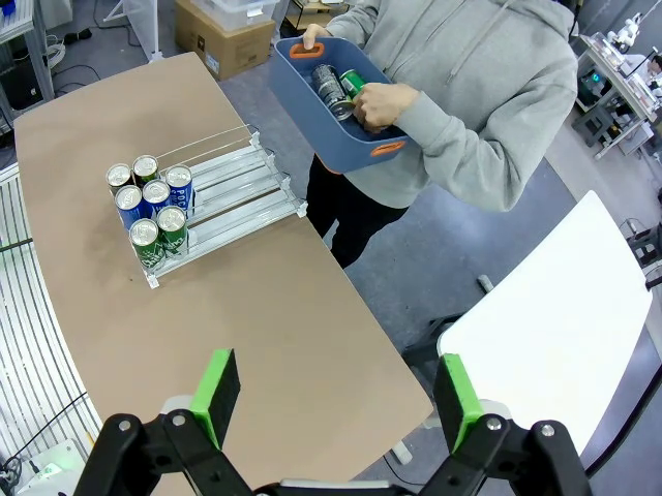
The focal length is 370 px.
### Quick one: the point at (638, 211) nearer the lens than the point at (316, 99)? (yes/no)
no

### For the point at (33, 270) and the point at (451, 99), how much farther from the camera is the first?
101 mm

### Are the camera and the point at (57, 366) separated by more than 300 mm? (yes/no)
yes

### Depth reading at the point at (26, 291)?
699 mm

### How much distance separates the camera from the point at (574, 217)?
1184 mm

